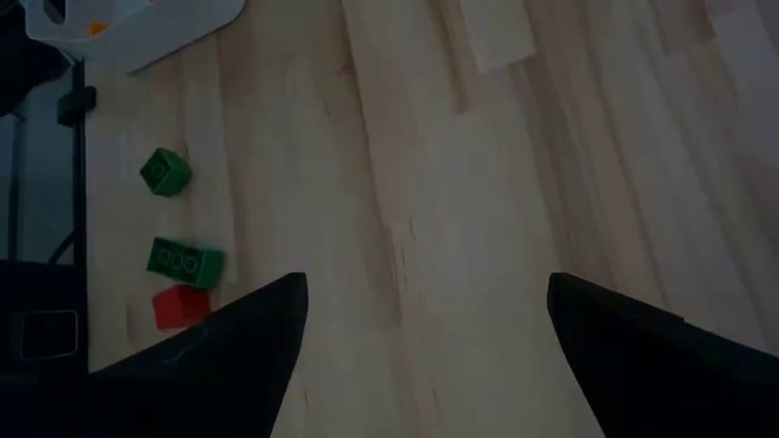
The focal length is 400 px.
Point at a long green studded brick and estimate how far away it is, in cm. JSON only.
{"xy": [192, 265], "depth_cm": 33.0}
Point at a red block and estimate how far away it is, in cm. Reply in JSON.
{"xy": [183, 304], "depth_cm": 32.0}
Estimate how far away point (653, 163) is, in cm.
23.7
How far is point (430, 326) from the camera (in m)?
0.271
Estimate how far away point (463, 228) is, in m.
0.273
